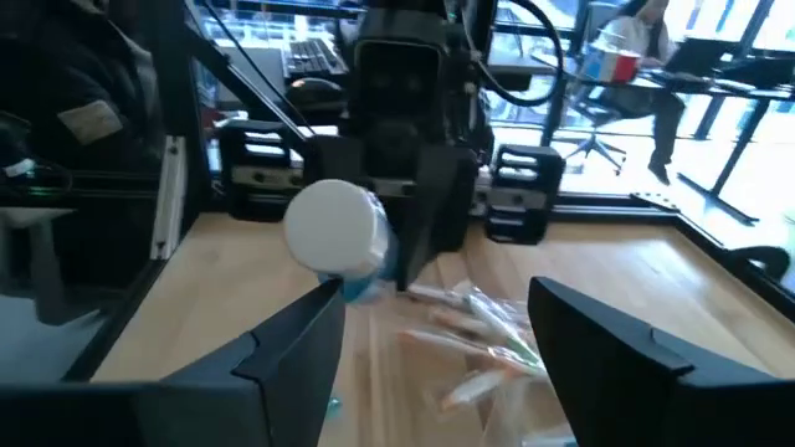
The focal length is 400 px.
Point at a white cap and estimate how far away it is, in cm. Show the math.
Location: (336, 221)
Edge pixels: (327, 273), (346, 183)
Size in the image = sqrt((346 - 327)^2 + (273 - 183)^2) = 92 px
Physical size ≈ 2.2 cm
Distance = focal length * physical size / size in the image = 400 * 2.2 / 92 = 9.6 cm
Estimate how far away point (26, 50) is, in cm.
70.1
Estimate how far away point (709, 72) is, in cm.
238.1
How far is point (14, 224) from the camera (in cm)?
53.8
